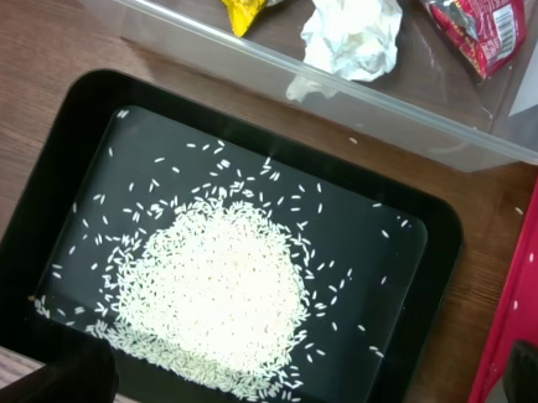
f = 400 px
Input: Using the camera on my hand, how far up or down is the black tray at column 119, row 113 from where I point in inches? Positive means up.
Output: 0.5
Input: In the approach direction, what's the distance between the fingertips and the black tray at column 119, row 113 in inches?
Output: 8.7
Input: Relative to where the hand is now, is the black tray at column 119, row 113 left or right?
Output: left
